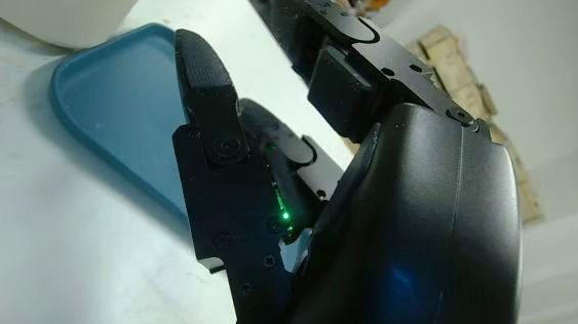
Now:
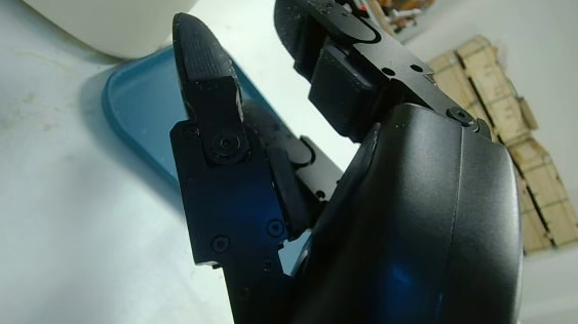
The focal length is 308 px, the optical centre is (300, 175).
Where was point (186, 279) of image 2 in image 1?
[153, 277]
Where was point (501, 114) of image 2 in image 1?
[464, 101]
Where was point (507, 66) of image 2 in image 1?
[467, 55]
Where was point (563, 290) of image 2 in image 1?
[526, 266]
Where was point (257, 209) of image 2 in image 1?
moved
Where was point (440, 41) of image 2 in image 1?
[405, 32]
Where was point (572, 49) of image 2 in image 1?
[527, 38]
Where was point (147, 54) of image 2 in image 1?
[97, 44]
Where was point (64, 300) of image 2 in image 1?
[18, 307]
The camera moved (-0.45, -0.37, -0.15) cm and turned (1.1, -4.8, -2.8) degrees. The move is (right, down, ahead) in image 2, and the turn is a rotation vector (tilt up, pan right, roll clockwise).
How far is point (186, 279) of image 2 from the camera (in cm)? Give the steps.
Match in image 1: (153, 277)
Lens distortion: small
Without the rotation = (153, 277) rotated by (-1.1, 4.8, 2.8) degrees = (178, 273)
Disparity in x = 178 - 186 = -8 px, too small to triangulate
Depth by eye ~ 18.9 cm
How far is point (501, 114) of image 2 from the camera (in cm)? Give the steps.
Match in image 1: (464, 101)
Lens distortion: small
Without the rotation = (464, 101) rotated by (-1.1, 4.8, 2.8) degrees = (501, 113)
Disparity in y = 113 - 114 = -1 px, too small to triangulate
Depth by eye ~ 332.9 cm
